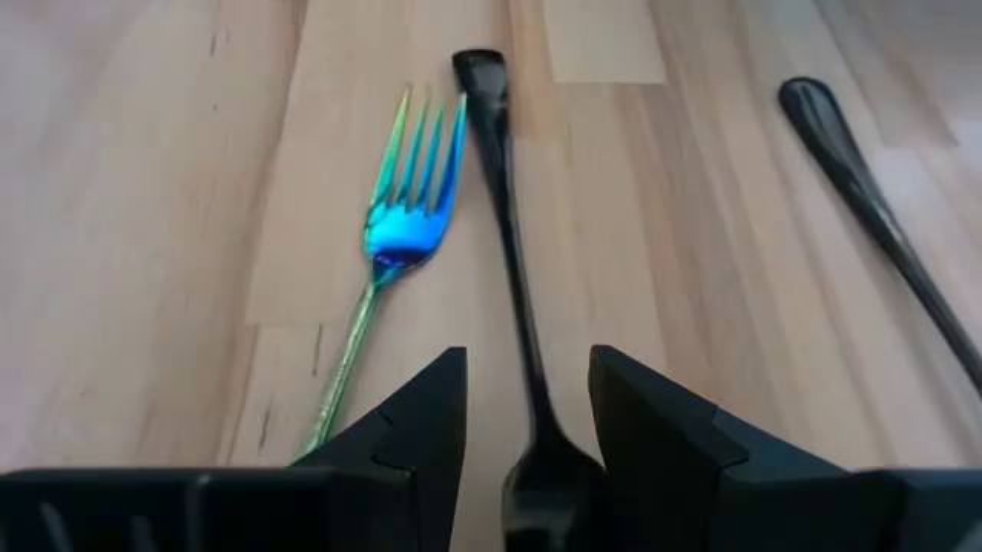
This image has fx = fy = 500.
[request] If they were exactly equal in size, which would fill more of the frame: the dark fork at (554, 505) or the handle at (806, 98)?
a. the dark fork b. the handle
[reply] a.
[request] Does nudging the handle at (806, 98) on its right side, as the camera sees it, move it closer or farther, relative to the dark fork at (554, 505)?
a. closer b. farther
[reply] a.
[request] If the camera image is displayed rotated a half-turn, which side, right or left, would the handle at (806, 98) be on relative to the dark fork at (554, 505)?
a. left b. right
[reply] a.
